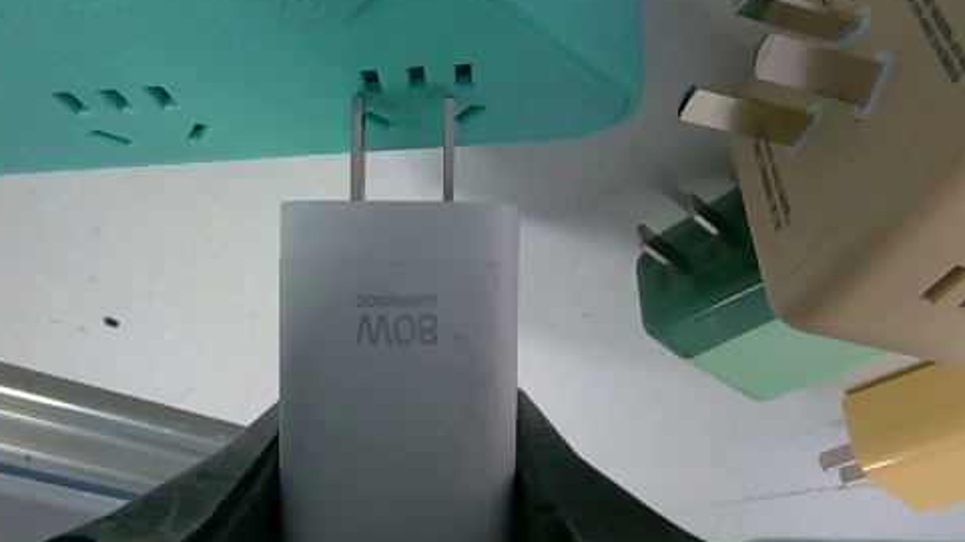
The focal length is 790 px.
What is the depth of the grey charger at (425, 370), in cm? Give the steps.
True size ≈ 3.0 cm
Opposite edges: (279, 370), (516, 370)
Apparent size = 516 - 279 = 237 px
Depth = focal length · true size / apparent size = 790 · 3.0 / 237 = 10.0 cm
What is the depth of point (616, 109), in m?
0.121
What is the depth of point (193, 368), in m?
0.250
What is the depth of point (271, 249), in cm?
20.1
